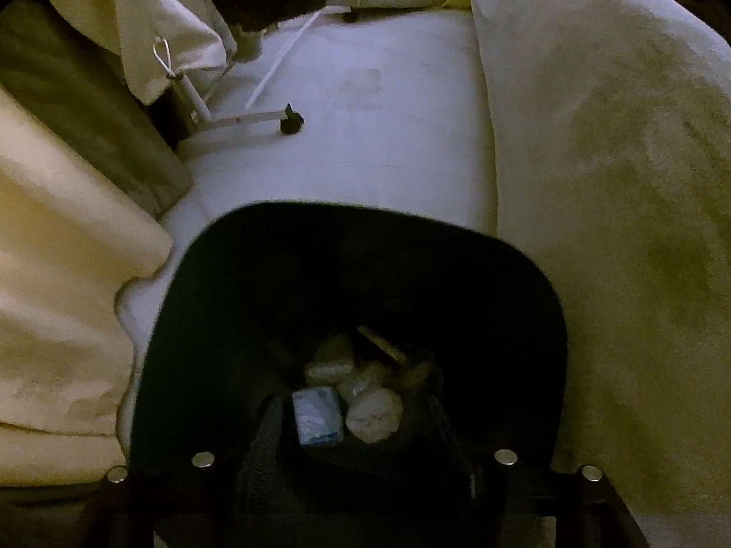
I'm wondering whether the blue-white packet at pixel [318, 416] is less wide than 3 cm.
Nope

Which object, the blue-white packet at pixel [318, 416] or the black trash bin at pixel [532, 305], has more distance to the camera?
blue-white packet

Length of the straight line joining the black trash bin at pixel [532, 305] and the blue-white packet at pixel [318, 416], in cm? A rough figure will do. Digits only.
30

